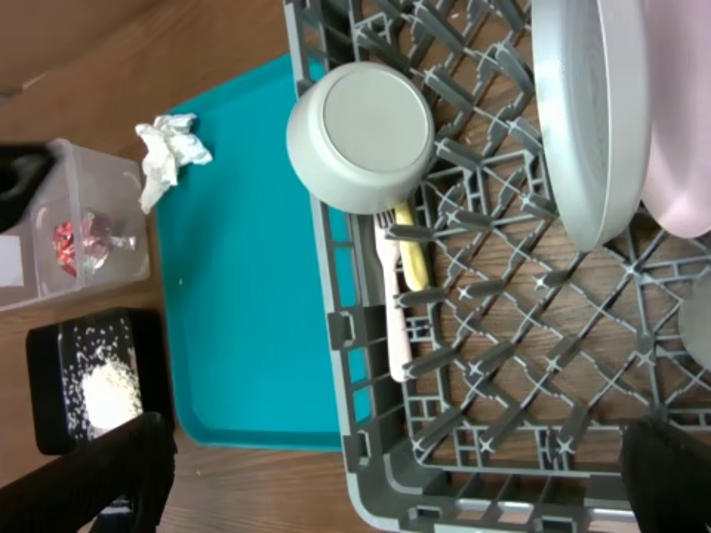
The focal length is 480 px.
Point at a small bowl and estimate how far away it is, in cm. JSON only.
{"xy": [360, 128], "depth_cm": 34.9}
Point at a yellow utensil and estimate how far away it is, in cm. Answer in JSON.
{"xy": [412, 253], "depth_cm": 40.9}
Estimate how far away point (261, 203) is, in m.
0.541
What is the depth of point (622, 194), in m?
0.213
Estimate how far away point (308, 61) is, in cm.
40.0
